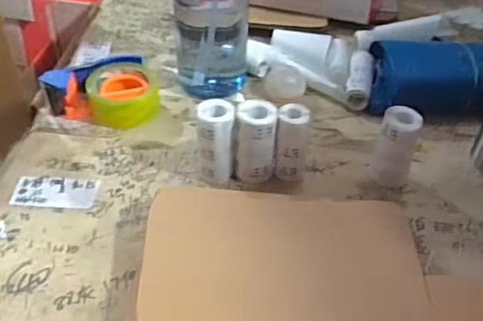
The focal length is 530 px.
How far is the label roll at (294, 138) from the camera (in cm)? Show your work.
Endpoints: (295, 103), (289, 182)
True span ≈ 10.0 cm
Apparent span = √((295 − 289)² + (182 − 103)²) = 79 px
Depth = focal length × true span / apparent span = 530 × 10.0 / 79 = 67.1 cm
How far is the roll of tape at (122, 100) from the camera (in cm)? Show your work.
Endpoints: (86, 95), (159, 95)
True span ≈ 10.5 cm
Apparent span = 159 − 86 = 73 px
Depth = focal length × true span / apparent span = 530 × 10.5 / 73 = 76.2 cm
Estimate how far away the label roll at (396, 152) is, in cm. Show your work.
Endpoints: (407, 106), (384, 188)
True span ≈ 10.6 cm
Apparent span = √((407 − 384)² + (188 − 106)²) = 85 px
Depth = focal length × true span / apparent span = 530 × 10.6 / 85 = 66.1 cm
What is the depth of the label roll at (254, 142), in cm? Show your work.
Endpoints: (258, 99), (252, 185)
True span ≈ 10.9 cm
Apparent span = √((258 − 252)² + (185 − 99)²) = 86 px
Depth = focal length × true span / apparent span = 530 × 10.9 / 86 = 67.2 cm
